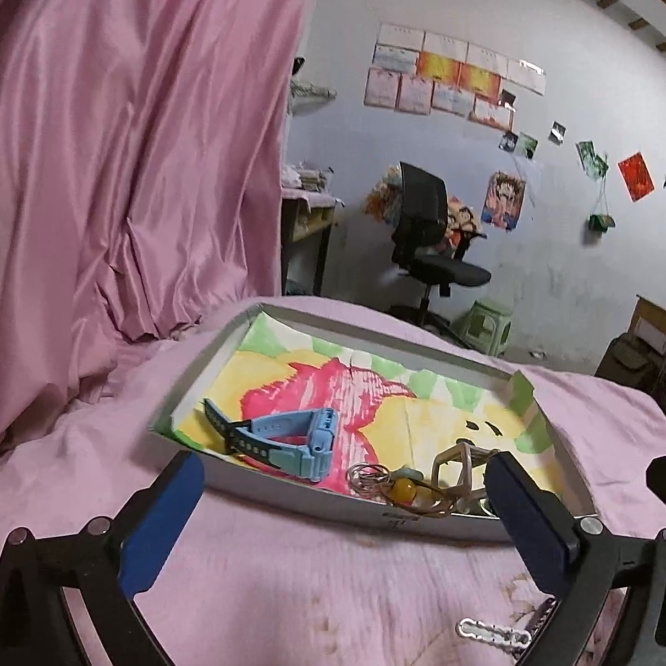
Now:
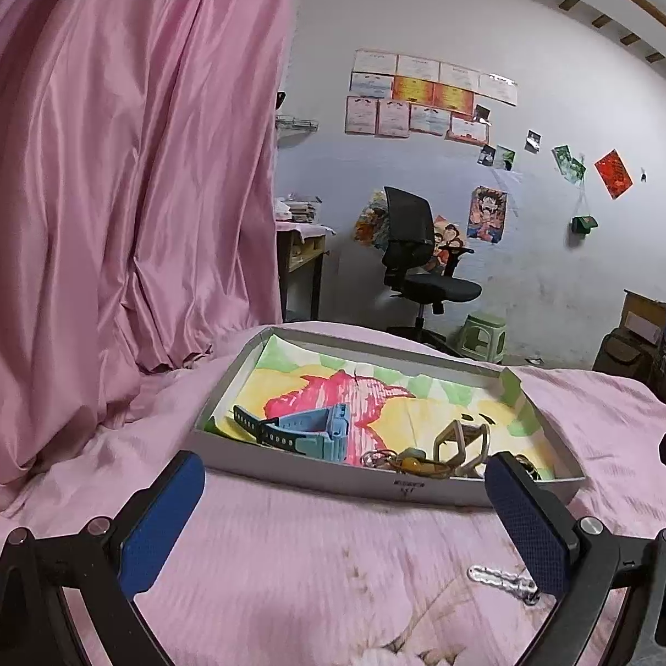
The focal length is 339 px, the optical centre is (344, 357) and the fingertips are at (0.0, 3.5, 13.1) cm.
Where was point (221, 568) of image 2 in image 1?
[170, 605]
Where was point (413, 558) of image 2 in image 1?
[396, 608]
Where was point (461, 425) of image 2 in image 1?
[469, 448]
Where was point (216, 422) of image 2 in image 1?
[176, 423]
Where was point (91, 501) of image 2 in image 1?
[41, 497]
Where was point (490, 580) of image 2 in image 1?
[480, 635]
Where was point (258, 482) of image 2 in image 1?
[223, 497]
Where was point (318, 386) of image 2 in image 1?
[307, 377]
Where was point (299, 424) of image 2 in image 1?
[277, 427]
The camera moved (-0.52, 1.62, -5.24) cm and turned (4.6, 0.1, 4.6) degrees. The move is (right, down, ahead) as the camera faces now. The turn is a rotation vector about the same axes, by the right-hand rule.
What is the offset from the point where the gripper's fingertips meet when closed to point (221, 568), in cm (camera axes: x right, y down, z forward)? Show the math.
Match in image 1: (170, 605)
Lens distortion: too large to triangulate
Estimated depth ≈ 15.7 cm
Right of the camera ≈ -7.0 cm
Down from the camera ≈ 12.1 cm
Offset = (right, down, depth) - fingertips = (-7.0, 12.1, 15.7) - (0.0, 3.5, 13.1) = (-7.0, 8.6, 2.6) cm
Between the fingers? no
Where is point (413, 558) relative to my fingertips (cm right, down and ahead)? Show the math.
Match in image 1: (396, 608)
Lens distortion: too large to triangulate
Estimated depth ≈ 19.0 cm
Right of the camera ≈ 4.5 cm
Down from the camera ≈ 13.1 cm
Offset = (right, down, depth) - fingertips = (4.5, 13.1, 19.0) - (0.0, 3.5, 13.1) = (4.5, 9.6, 5.9) cm
Between the fingers? no
